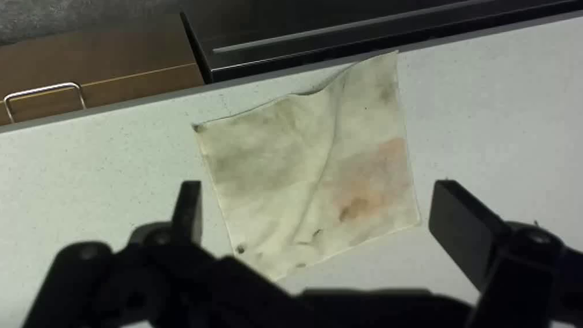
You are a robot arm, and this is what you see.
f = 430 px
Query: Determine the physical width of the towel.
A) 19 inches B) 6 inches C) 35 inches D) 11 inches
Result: D) 11 inches
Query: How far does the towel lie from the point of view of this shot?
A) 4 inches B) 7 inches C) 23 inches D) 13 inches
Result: C) 23 inches
